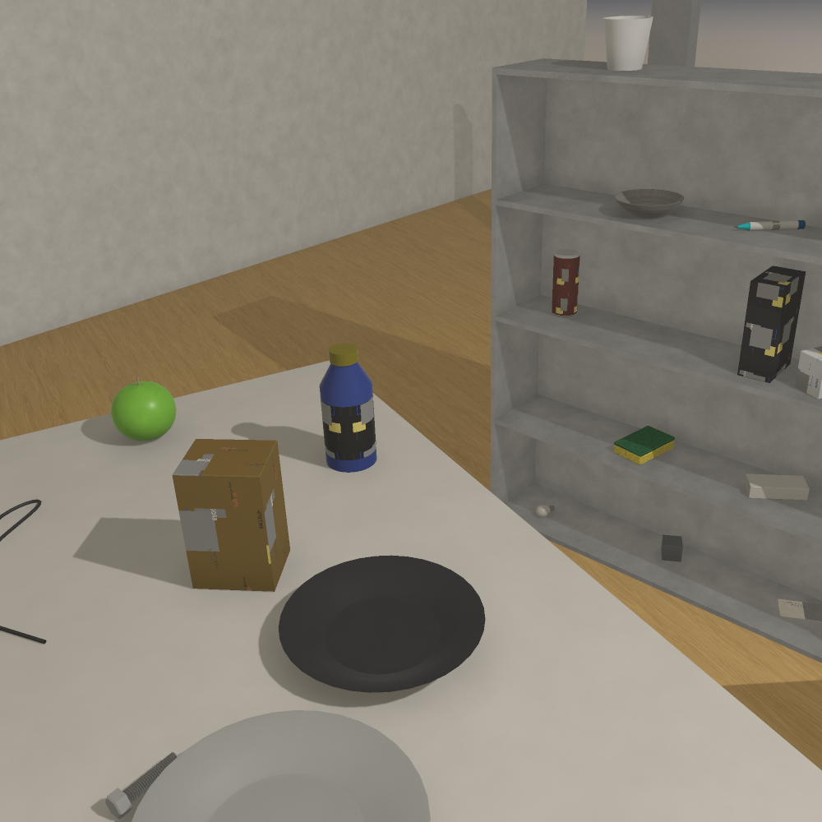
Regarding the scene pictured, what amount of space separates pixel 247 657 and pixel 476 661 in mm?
183

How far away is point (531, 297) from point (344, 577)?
4.345 ft

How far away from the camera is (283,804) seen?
1.941ft

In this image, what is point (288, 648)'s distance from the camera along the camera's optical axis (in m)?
0.700

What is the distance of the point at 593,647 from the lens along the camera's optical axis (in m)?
0.718

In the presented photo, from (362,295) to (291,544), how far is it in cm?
276.6

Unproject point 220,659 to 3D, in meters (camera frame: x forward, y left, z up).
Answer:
(0.721, 0.152, -0.198)

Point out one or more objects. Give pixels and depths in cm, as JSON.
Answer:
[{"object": "bolt", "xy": [135, 790], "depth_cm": 59.7}, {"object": "box", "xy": [233, 514], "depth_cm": 76.1}]

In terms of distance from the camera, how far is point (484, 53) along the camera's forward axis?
15.341 feet

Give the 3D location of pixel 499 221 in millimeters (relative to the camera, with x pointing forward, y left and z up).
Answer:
(1840, -180, 386)

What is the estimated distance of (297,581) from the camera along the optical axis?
807mm

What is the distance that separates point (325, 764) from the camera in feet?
2.017

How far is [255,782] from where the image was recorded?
60.8 centimetres

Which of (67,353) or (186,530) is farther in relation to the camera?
(67,353)

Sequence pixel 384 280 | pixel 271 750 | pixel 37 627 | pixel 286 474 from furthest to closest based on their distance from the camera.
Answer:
pixel 384 280 → pixel 286 474 → pixel 37 627 → pixel 271 750

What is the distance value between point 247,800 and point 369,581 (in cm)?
23.0

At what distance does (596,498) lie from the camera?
6.999 ft

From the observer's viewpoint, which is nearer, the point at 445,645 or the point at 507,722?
the point at 507,722
